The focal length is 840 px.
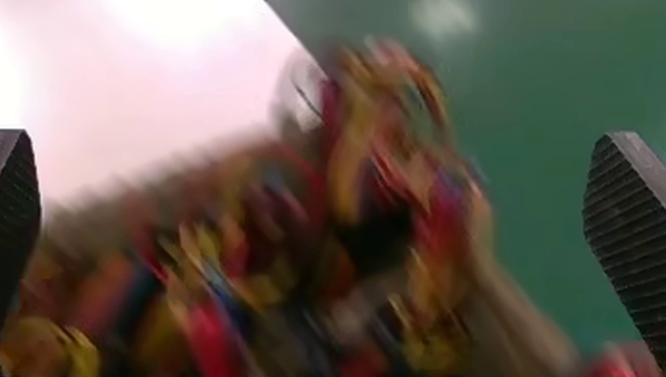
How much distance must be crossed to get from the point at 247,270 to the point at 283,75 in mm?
522

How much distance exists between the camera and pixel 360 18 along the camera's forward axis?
6.382 ft

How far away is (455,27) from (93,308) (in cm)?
165.4

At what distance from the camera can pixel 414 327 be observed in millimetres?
353

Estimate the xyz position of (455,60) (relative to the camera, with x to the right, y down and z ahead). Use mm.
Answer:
(262, -281, 1844)

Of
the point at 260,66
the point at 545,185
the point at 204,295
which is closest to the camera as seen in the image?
the point at 204,295

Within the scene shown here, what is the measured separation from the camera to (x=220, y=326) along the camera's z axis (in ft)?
1.016

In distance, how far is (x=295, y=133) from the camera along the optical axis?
0.411 m

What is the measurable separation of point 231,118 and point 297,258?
18.32 inches

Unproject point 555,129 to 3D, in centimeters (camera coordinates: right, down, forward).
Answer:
(43.5, -12.0, 170.4)

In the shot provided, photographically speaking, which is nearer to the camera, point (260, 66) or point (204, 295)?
point (204, 295)

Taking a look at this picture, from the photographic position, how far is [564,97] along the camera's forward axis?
1768 mm

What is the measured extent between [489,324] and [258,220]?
0.340 ft

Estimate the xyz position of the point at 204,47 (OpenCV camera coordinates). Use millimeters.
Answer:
(-140, -154, 895)

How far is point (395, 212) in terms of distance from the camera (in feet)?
1.276

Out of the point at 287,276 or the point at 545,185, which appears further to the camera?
the point at 545,185

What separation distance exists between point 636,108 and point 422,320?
152.2 cm

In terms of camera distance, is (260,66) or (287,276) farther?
(260,66)

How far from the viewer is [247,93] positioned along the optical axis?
0.840 metres

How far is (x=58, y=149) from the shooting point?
785 millimetres

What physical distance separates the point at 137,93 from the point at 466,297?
56.5 cm

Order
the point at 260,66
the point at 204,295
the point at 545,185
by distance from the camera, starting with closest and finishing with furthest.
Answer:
1. the point at 204,295
2. the point at 260,66
3. the point at 545,185

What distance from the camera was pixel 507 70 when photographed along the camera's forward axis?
1824mm
